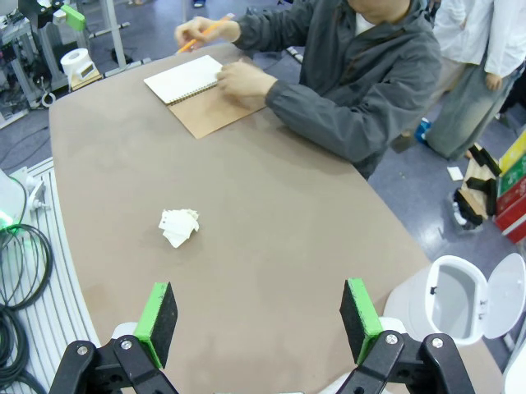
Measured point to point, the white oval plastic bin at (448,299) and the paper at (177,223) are 48.7 centimeters apart.
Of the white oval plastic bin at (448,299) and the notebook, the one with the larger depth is the notebook.
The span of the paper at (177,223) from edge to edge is 6.7 centimeters.
